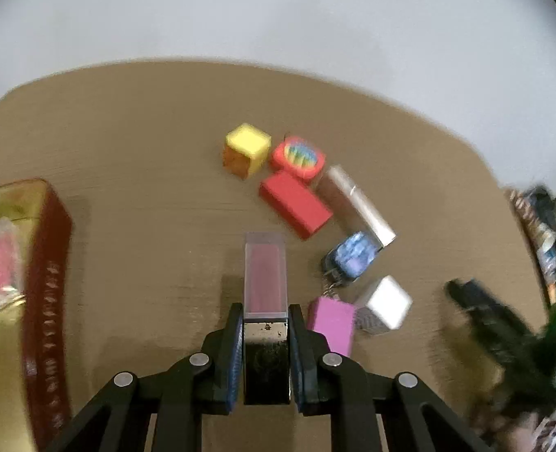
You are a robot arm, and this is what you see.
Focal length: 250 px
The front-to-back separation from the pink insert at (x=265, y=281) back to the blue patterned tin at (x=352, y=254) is 68 mm.
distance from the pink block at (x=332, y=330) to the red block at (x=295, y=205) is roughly 102 mm
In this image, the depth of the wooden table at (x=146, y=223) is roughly 184 mm.
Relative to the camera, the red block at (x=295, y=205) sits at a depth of 206 mm.
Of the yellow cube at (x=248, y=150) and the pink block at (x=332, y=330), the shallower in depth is the pink block.
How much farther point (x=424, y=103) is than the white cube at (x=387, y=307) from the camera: 249 mm.
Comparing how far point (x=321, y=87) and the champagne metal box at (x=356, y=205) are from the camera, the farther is point (x=321, y=87).
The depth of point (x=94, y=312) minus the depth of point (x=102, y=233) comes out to -31 mm.
